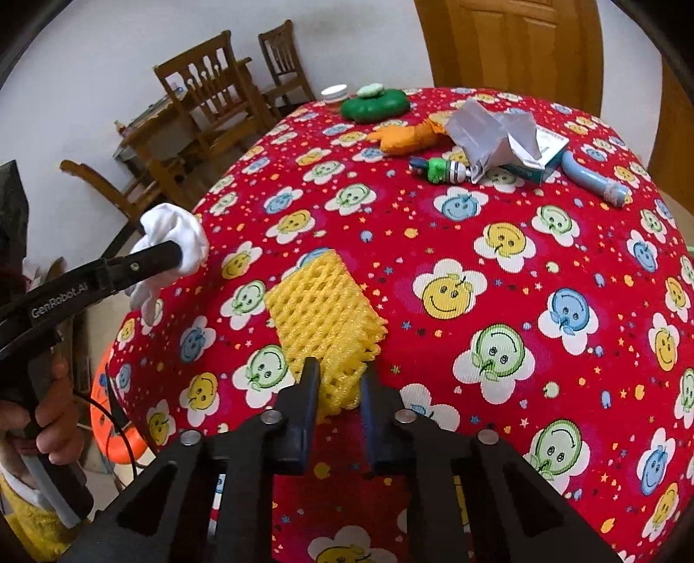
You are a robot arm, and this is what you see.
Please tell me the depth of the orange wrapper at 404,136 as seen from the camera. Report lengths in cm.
19.9 centimeters
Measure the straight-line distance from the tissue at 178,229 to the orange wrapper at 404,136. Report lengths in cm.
19.5 centimeters
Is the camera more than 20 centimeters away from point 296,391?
No
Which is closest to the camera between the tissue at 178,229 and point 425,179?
The tissue at 178,229
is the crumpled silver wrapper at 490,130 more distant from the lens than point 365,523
Yes
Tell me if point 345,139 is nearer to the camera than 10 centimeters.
No
